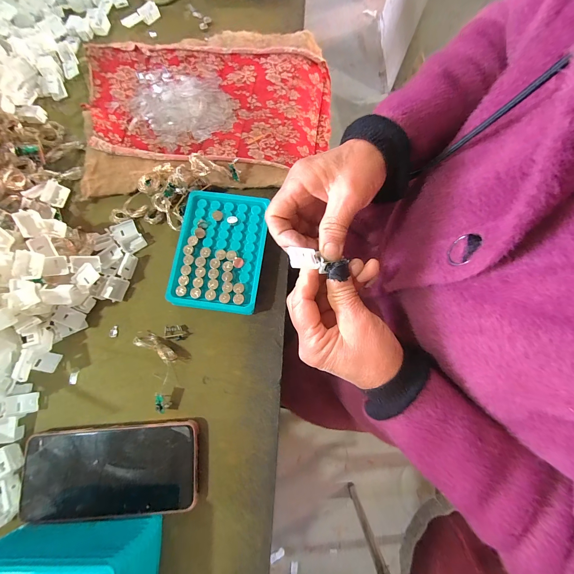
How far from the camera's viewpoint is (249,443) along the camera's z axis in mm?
268

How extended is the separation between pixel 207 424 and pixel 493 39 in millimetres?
464

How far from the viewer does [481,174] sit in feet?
0.68

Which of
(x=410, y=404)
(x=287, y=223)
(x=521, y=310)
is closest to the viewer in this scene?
(x=521, y=310)

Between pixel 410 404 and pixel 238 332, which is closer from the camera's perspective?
pixel 410 404

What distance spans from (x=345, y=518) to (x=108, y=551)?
0.89 metres

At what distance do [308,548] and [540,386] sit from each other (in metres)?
1.03

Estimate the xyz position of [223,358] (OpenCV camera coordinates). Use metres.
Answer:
(-0.069, 0.078, 0.286)

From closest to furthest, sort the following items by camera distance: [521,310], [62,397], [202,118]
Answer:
[521,310] → [62,397] → [202,118]

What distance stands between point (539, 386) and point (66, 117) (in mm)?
571

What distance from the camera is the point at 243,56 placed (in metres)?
0.36

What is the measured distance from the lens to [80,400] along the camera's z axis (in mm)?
278

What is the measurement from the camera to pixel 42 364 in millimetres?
276

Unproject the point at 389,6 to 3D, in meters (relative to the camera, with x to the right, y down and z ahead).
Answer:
(0.436, -1.195, 1.121)

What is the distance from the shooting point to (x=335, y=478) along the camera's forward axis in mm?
877

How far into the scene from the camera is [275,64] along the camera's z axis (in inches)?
14.13

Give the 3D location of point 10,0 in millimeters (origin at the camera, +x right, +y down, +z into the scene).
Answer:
(-400, -415, 381)

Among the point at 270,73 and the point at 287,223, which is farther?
the point at 270,73

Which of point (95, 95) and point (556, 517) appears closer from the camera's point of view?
point (556, 517)

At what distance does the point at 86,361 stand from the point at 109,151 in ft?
0.83

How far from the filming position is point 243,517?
0.829 feet

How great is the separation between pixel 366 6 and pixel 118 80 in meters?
1.57

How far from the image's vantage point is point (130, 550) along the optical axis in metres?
0.21
